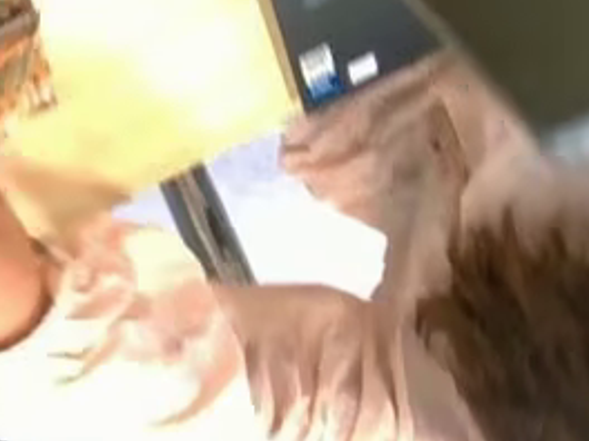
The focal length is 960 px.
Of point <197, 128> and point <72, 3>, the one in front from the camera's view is point <72, 3>.
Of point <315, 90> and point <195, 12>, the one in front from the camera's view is point <195, 12>.
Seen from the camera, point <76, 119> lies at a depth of 49.2 cm.
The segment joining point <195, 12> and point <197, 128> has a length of 9.2 cm.
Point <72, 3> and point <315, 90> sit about 16.4 cm from each other.
